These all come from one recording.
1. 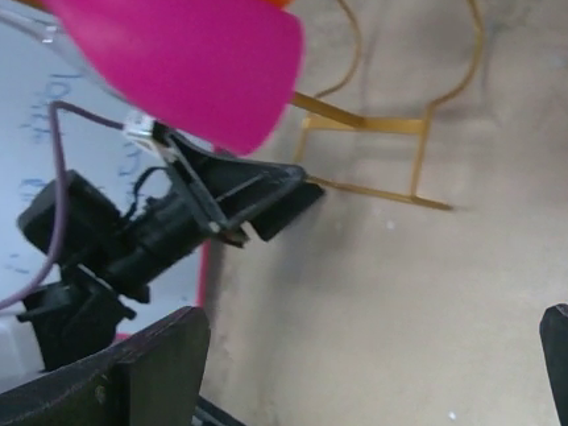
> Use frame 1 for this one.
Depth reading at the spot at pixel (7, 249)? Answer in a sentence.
In camera coordinates, the spot at pixel (7, 249) has a depth of 0.730 m.
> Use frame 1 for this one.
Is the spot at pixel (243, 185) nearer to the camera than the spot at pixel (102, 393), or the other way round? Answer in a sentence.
Of the spot at pixel (243, 185) and the spot at pixel (102, 393), the one nearer the lens is the spot at pixel (102, 393).
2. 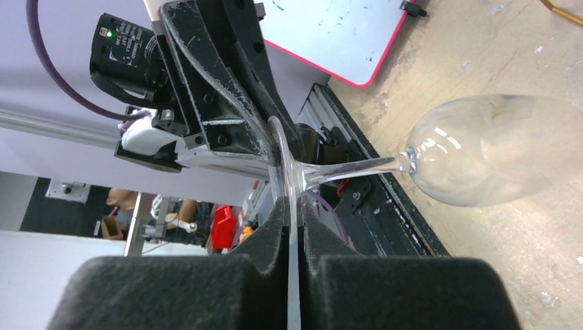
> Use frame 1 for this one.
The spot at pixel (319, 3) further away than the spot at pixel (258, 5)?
Yes
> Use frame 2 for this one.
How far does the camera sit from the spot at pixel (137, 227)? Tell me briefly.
The spot at pixel (137, 227) sits 1.160 m from the camera.
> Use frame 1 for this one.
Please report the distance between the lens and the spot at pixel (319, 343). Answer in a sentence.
Looking through the camera, the spot at pixel (319, 343) is about 0.535 m away.
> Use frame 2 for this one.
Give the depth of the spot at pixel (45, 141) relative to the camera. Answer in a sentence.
The z-distance from the camera to the spot at pixel (45, 141) is 0.760 m.
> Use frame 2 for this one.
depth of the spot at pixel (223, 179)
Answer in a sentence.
Seen from the camera, the spot at pixel (223, 179) lies at a depth of 1.013 m.
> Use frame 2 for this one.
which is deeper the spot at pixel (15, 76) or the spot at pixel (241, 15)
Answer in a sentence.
Of the spot at pixel (15, 76) and the spot at pixel (241, 15), the one with the larger depth is the spot at pixel (15, 76).
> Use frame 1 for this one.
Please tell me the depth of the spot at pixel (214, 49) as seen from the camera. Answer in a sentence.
Looking through the camera, the spot at pixel (214, 49) is about 0.289 m away.
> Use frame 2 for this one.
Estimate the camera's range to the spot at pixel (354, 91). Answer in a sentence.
Looking through the camera, the spot at pixel (354, 91) is about 0.613 m away.
